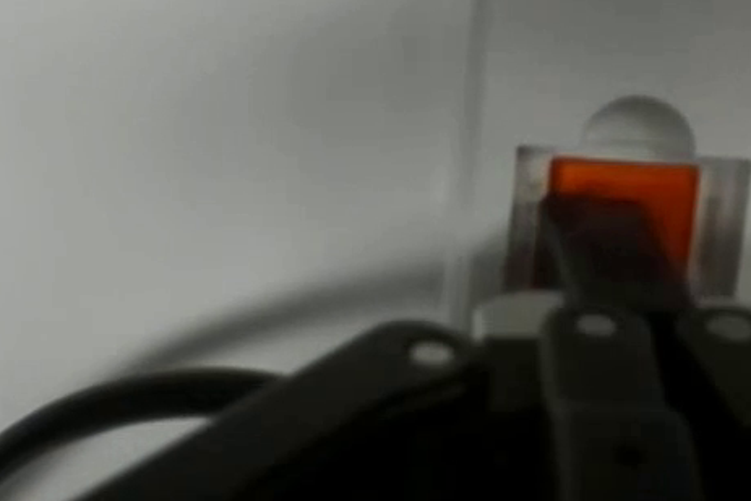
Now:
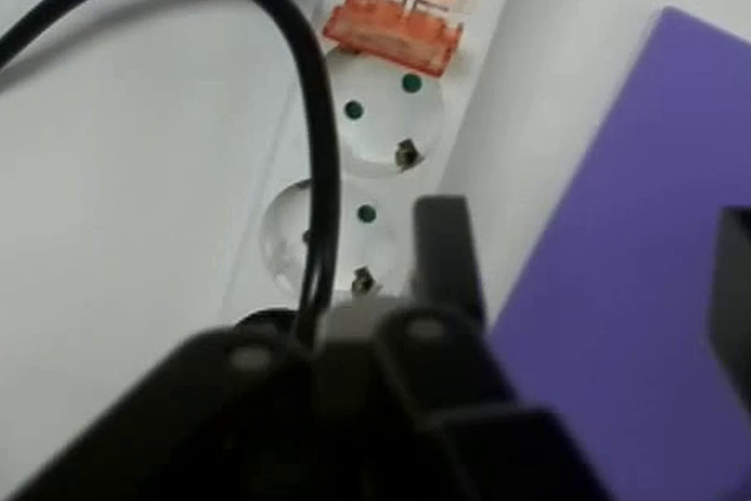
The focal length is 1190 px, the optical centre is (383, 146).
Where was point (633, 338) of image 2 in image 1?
out of view
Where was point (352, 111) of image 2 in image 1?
hidden
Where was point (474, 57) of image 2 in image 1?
hidden
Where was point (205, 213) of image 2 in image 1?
out of view
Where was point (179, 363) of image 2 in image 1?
on the gripper
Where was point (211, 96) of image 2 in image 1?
hidden
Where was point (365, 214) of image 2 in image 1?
out of view
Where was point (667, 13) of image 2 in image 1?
out of view
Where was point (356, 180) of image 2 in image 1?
out of view
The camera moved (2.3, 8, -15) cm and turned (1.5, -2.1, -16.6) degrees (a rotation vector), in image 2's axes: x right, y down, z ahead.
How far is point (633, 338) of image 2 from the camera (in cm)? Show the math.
Same point in image 1: out of view, so can't triangulate
Depth ≈ 37.6 cm
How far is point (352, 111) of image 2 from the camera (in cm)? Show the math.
Same point in image 1: hidden, so can't triangulate
Depth ≈ 35.0 cm
